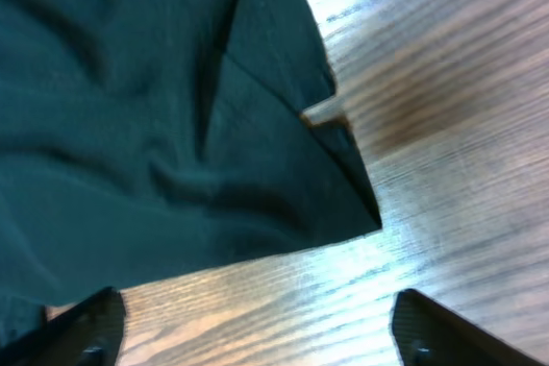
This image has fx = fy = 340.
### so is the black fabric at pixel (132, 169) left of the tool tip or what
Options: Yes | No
Yes

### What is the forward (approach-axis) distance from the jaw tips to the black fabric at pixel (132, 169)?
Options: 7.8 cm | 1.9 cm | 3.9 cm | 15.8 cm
7.8 cm

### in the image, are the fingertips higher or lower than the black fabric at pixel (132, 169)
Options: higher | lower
lower

